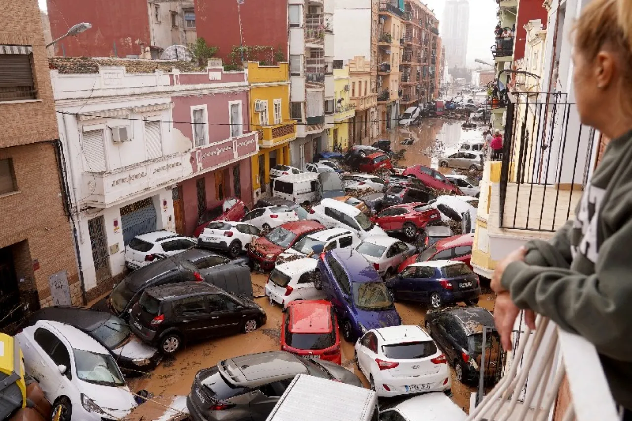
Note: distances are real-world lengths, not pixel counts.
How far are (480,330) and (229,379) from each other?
225 inches

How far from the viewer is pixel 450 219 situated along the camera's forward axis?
21.2 meters

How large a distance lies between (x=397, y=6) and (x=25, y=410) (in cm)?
5709

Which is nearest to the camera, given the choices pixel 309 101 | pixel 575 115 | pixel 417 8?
pixel 575 115

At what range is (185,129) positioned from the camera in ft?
69.3

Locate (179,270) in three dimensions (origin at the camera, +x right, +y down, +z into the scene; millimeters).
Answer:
(-3740, 1643, 13352)

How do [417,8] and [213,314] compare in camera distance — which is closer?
[213,314]

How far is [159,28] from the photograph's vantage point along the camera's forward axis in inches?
1214

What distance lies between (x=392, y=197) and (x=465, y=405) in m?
14.5

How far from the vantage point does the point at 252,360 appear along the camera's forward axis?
8.54 m

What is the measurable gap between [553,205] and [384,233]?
43.1 feet

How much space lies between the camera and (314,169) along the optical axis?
29469mm

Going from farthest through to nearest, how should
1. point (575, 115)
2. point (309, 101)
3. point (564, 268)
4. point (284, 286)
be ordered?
point (309, 101)
point (284, 286)
point (575, 115)
point (564, 268)

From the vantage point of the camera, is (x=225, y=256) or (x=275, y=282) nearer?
(x=275, y=282)

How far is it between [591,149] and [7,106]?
41.8ft

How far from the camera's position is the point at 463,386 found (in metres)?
10.6

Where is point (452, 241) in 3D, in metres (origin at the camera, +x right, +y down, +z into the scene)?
(4.50, 1.01, 16.08)

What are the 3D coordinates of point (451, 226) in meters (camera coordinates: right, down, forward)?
(5.81, 0.68, 20.81)

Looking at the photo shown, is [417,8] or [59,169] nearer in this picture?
[59,169]

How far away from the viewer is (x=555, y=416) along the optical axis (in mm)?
4004

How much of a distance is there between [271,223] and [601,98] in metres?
19.2

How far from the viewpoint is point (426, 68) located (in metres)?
79.6

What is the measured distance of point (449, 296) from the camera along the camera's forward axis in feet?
44.5
